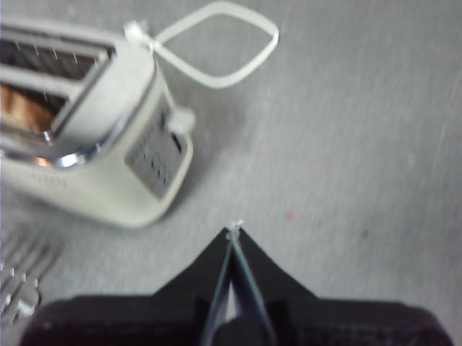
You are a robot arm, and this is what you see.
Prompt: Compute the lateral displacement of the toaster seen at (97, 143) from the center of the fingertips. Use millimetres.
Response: Approximately 112 mm to the left.

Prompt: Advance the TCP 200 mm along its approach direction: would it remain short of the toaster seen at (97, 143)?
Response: No

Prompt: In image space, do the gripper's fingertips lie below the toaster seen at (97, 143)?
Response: Yes.

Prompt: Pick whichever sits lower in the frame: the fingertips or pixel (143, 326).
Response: In the frame, pixel (143, 326) appears lower than the fingertips.

